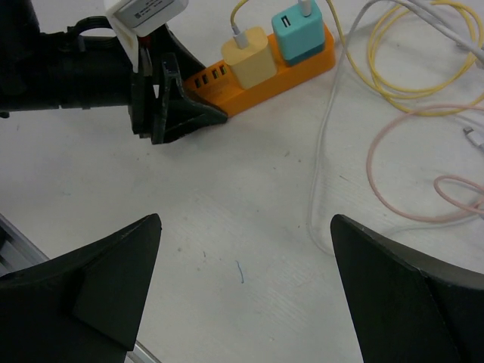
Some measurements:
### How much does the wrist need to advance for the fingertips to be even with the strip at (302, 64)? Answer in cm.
Approx. 19.8 cm.

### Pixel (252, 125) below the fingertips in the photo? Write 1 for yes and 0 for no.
0.

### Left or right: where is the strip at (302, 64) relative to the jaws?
Right.

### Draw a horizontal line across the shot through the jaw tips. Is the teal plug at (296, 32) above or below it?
Above.

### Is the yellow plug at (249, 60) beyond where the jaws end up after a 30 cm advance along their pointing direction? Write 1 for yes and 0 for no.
0

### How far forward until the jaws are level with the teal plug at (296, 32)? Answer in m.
Approx. 0.182 m.

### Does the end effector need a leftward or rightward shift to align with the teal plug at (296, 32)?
Right.

